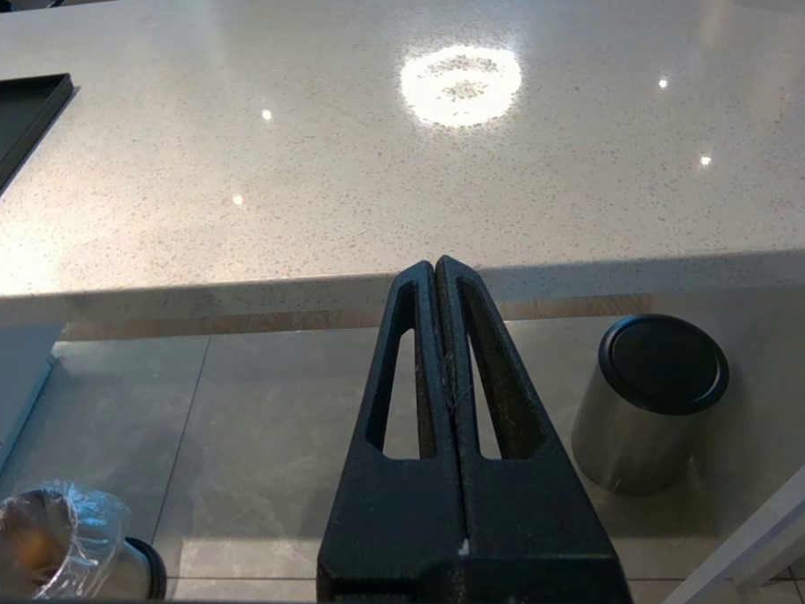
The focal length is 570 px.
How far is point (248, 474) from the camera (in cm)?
119.7
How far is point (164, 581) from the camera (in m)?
1.07
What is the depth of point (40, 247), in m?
0.48
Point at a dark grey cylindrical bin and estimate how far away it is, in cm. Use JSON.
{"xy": [657, 382], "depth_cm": 90.8}
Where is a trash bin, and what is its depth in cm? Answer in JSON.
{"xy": [50, 549], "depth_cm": 96.4}
